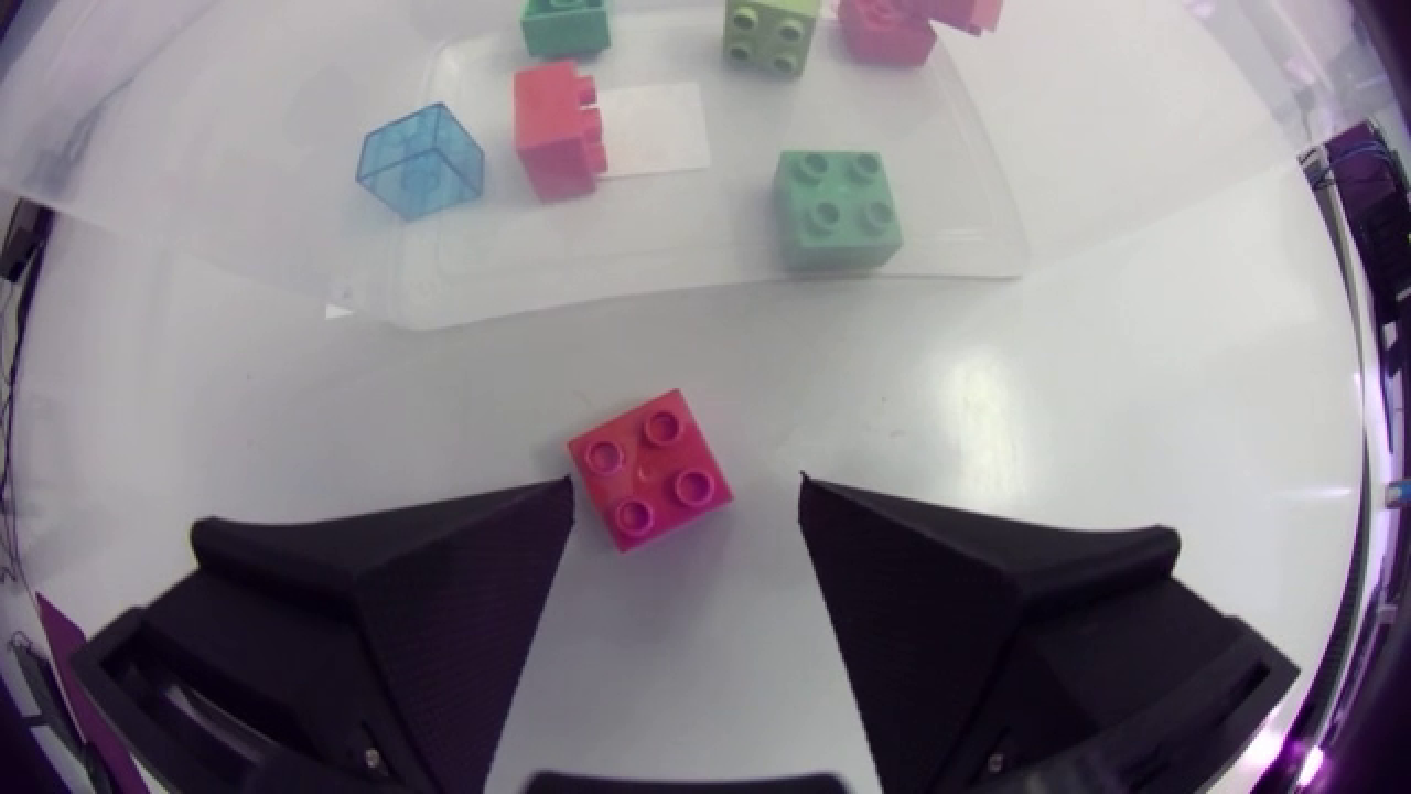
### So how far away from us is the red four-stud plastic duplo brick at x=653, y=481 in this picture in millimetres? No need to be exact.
Its depth is about 119 mm.

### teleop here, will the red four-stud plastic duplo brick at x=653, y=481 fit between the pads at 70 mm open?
yes

